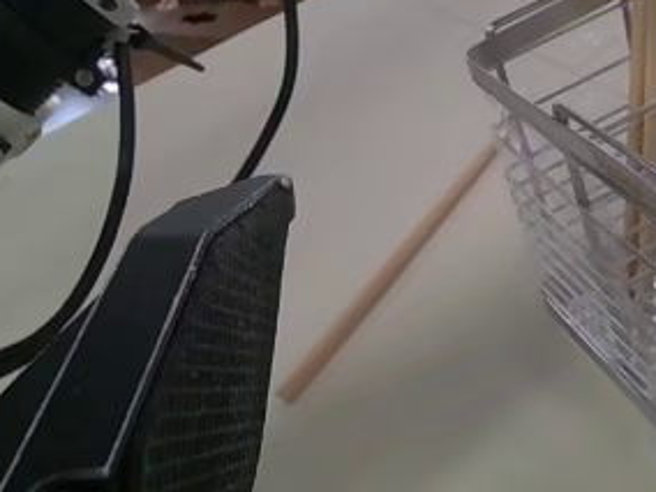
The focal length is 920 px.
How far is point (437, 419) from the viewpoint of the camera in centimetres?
38.1

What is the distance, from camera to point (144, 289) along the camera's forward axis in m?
0.072

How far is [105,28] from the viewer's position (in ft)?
0.908

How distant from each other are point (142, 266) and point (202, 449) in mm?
15

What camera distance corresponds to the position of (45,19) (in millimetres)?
267

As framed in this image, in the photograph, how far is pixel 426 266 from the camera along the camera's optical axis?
458 mm

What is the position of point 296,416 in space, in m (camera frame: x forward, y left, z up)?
(0.412, 0.013, -0.074)

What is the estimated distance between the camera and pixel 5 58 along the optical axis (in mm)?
269

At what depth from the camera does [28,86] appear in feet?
0.909

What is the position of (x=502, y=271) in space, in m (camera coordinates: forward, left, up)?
(0.436, -0.084, -0.012)

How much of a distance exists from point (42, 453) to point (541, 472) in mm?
308

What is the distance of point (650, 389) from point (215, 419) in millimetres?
294

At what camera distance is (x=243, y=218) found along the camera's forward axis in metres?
0.086

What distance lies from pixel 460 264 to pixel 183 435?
0.388 m

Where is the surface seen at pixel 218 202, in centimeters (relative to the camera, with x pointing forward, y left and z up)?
(8.8, 1.0, 0.4)

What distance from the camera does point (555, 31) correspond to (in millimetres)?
309
